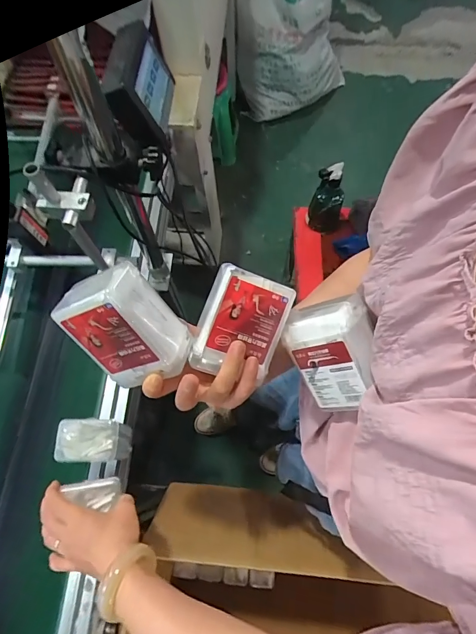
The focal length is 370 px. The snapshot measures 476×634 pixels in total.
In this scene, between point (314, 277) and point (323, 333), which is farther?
point (314, 277)

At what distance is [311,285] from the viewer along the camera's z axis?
885mm

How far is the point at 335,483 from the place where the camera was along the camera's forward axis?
1.241 ft

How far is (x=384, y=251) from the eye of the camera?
1.035ft

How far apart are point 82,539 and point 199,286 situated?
1.08 metres

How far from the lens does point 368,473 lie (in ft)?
0.98

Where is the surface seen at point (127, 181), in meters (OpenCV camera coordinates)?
(-0.139, -0.169, 0.463)

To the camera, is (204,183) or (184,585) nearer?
(184,585)

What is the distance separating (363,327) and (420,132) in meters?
0.17

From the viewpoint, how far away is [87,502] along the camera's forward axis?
0.47 metres

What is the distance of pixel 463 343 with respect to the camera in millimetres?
223

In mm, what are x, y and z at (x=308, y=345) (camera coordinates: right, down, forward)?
(68, 28, 361)

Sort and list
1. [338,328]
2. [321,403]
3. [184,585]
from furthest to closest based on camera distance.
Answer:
[184,585] → [321,403] → [338,328]

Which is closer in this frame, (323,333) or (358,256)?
(323,333)

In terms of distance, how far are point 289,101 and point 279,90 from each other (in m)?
0.06

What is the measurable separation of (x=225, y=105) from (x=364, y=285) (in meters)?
1.37

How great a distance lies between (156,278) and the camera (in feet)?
2.25

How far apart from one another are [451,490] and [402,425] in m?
0.04

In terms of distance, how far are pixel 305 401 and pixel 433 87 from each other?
1.89 metres

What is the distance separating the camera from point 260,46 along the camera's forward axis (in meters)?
1.42

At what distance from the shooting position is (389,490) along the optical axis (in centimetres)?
26.7

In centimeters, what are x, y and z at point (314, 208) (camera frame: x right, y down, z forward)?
(18.4, -26.4, 89.5)

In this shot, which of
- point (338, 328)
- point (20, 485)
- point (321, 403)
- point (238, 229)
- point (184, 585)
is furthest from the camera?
point (238, 229)
